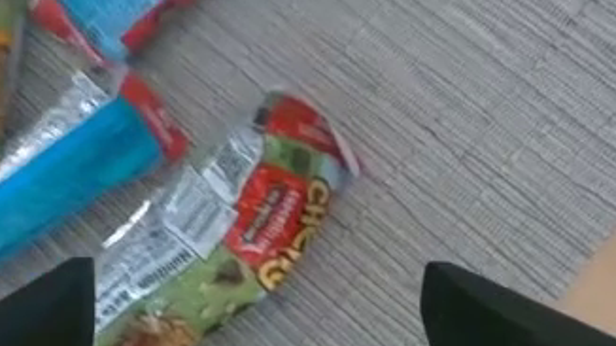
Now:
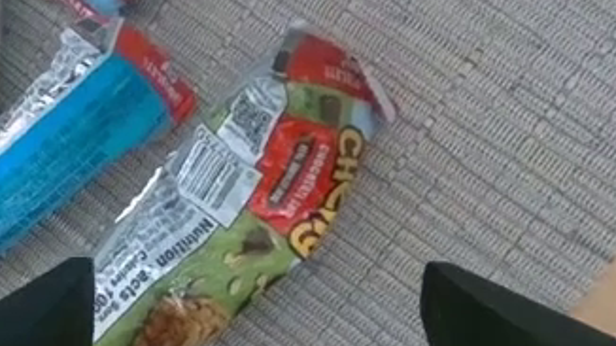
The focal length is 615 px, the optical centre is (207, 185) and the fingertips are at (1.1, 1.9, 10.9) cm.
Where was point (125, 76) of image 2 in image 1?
[126, 117]
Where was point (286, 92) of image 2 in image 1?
[264, 143]
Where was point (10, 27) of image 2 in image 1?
[27, 64]
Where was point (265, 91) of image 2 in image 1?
[246, 141]
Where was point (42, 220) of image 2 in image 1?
[37, 239]
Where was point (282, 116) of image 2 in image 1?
[259, 163]
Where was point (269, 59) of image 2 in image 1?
[252, 113]
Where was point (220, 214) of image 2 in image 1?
[198, 246]
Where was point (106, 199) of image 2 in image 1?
[97, 224]
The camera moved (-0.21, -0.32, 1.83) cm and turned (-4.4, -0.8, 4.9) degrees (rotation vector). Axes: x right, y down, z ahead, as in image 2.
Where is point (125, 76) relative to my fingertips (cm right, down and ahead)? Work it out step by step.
In image 1: (126, 117)
Lens distortion: small
With the camera's turn undone = (126, 117) rotated by (4.4, 0.8, -4.9) degrees = (126, 76)
Disparity in x = 126 - 125 = 1 px, too small to triangulate
Depth by eye ≈ 14.6 cm
Right of the camera = (x - centre x) × depth / focal length = (125 - 207) × 14.6 / 615 = -1.9 cm
Down from the camera = (y - centre y) × depth / focal length = (76 - 185) × 14.6 / 615 = -2.6 cm
From the fingertips = (right, down, depth) - fingertips = (-1.9, -2.6, 14.6) - (1.1, 1.9, 10.9) = (-3.0, -4.5, 3.7) cm
Is that point where the fingertips would close? no
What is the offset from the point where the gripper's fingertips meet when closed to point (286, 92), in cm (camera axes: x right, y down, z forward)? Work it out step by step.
In image 1: (264, 143)
Lens distortion: small
With the camera's turn undone = (264, 143) rotated by (4.4, 0.8, -4.9) degrees = (267, 90)
Disparity in x = 267 - 286 = -19 px
Pixels from centre = 267 - 207 = 60 px
Depth = (focal length × move right - pixels from centre × move ahead) / disparity = (615 × (-0.21) - 60 × 1.83) / (-19) = (-129.15 - 109.8) / (-19) = -238.95 / (-19) = 12.6 cm
Right of the camera = (x - centre x) × depth / focal length = (286 - 207) × 12.6 / 615 = 1.6 cm
Down from the camera = (y - centre y) × depth / focal length = (92 - 185) × 12.6 / 615 = -1.9 cm
From the fingertips = (right, down, depth) - fingertips = (1.6, -1.9, 12.6) - (1.1, 1.9, 10.9) = (0.5, -3.8, 1.7) cm
Is that point where the fingertips would close? no
